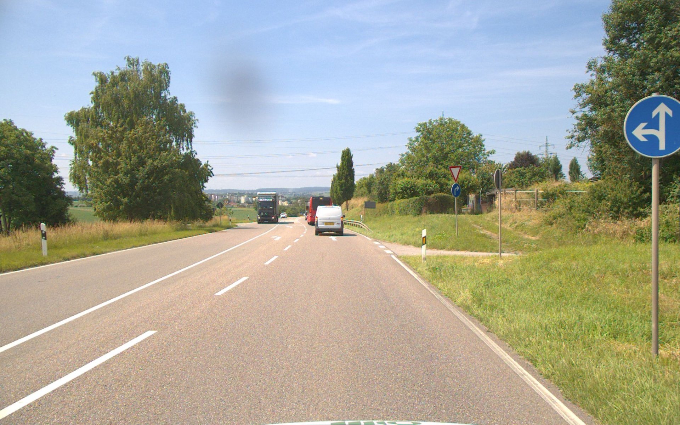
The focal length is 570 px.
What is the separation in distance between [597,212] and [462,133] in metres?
51.7

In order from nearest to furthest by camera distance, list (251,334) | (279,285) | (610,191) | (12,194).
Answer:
(251,334), (279,285), (610,191), (12,194)

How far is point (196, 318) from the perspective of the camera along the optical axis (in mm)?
8175

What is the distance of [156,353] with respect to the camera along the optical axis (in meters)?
6.18

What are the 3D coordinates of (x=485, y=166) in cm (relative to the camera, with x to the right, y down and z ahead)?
(1591, -458, 6512)

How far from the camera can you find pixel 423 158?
7581 centimetres

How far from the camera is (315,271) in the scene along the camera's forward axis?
15132 mm

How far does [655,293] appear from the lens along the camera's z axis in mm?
9206

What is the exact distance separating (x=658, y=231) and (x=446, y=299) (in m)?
11.9

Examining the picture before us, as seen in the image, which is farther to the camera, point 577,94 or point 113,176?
point 113,176

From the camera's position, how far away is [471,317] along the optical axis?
856 centimetres

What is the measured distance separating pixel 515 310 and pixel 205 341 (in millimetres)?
4247

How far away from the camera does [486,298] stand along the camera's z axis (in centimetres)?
906

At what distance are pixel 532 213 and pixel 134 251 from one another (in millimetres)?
18750

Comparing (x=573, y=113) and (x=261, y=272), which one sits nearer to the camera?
(x=261, y=272)

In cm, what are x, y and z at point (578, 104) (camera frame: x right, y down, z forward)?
(1001, -430, 2462)

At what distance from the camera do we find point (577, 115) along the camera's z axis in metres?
25.5

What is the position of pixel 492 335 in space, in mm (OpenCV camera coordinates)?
(1879, 1546, 7337)

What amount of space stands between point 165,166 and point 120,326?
35.1m

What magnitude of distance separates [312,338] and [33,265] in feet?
39.0

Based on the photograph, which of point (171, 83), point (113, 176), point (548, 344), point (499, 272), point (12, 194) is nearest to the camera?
point (548, 344)

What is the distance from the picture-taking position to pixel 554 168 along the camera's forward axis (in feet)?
232

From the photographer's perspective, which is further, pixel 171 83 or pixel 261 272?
pixel 171 83
